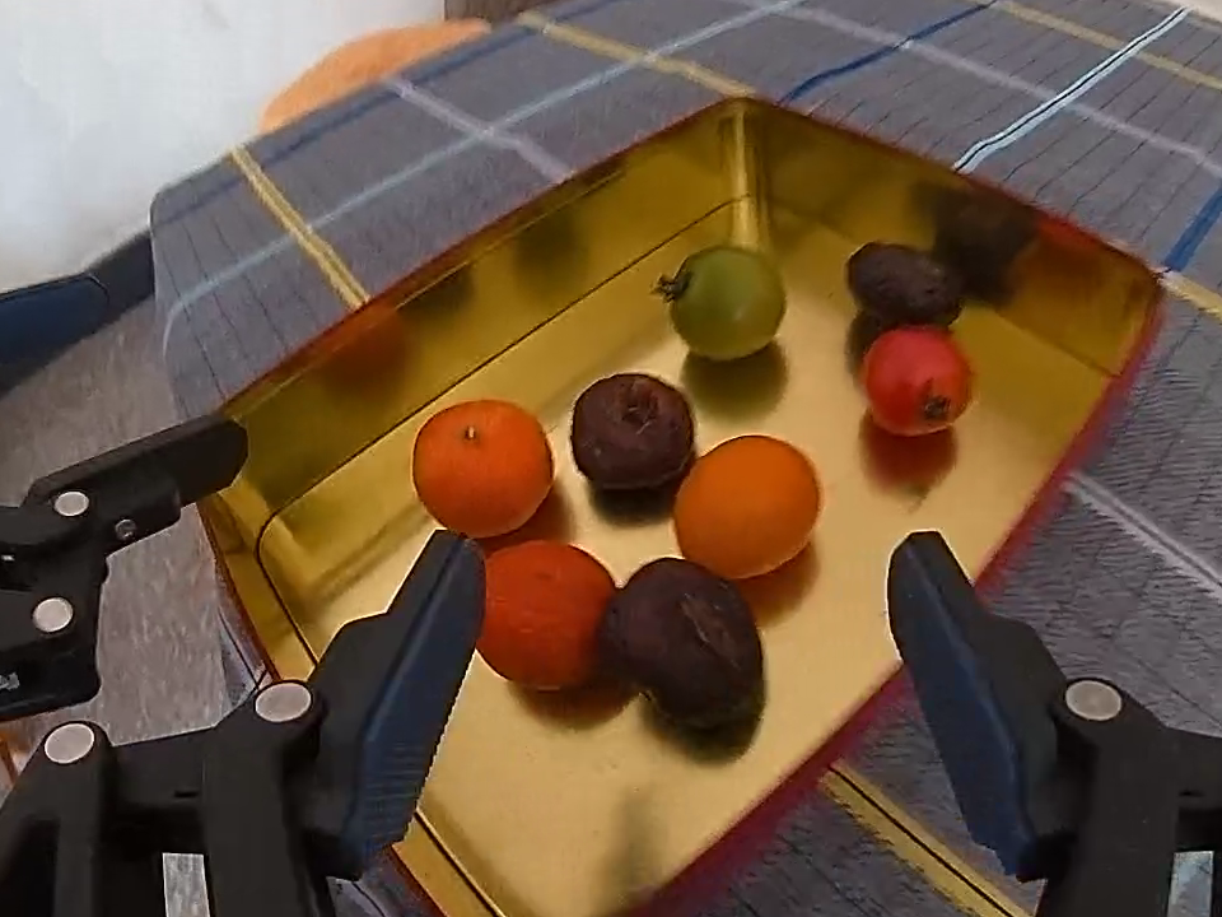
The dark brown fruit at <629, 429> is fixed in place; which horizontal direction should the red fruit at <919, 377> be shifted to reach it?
left
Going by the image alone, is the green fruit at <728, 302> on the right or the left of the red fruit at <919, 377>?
left
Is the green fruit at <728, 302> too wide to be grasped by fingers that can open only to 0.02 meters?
yes
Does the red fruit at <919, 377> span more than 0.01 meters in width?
yes
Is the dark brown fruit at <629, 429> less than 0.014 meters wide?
no
